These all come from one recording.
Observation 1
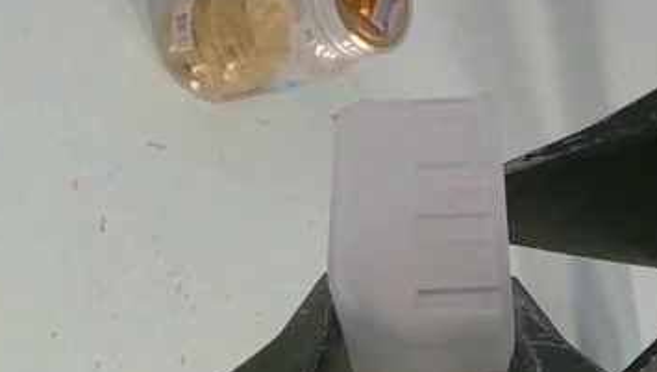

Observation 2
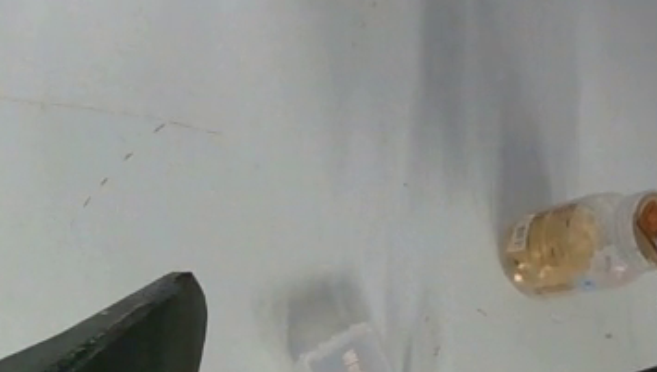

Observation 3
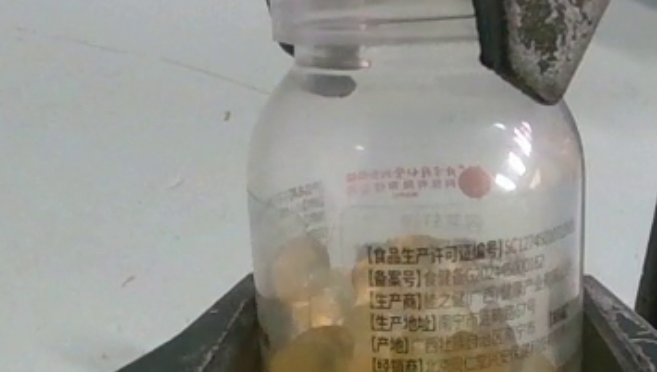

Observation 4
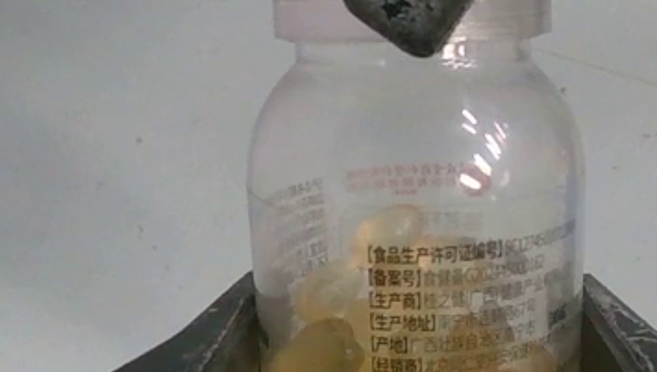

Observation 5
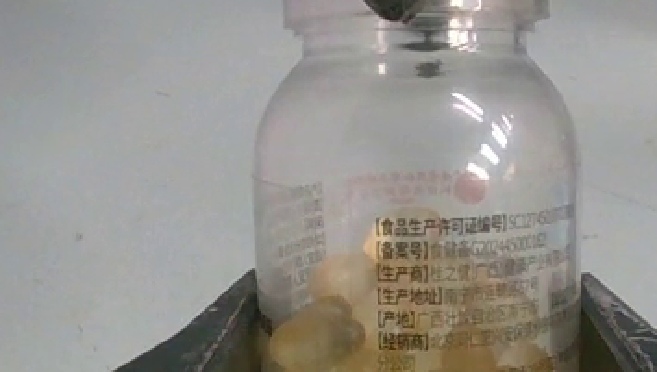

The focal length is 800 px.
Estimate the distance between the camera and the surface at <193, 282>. Roughly 463 millimetres from the viewpoint.
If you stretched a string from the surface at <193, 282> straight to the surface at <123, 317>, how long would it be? Around 42 millimetres, point to point.
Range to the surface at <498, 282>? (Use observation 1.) It's about 103 millimetres away.
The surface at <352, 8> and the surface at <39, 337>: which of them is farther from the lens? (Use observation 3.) My answer is the surface at <39, 337>.
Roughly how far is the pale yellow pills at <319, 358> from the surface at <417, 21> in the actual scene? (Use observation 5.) About 50 millimetres.
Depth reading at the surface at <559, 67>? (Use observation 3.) 101 millimetres.
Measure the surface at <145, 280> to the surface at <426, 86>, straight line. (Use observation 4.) About 373 millimetres, straight-line.
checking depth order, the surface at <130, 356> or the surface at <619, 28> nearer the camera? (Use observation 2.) The surface at <130, 356>, by the look of it.
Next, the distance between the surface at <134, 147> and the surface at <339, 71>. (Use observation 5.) The distance is about 415 millimetres.
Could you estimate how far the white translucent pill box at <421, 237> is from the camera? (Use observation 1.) Around 106 millimetres.
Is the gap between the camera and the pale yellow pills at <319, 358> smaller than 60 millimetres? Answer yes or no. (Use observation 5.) No
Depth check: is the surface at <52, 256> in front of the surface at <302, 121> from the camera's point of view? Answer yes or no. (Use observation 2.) Yes
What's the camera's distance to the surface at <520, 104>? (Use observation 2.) It's roughly 473 millimetres from the lens.
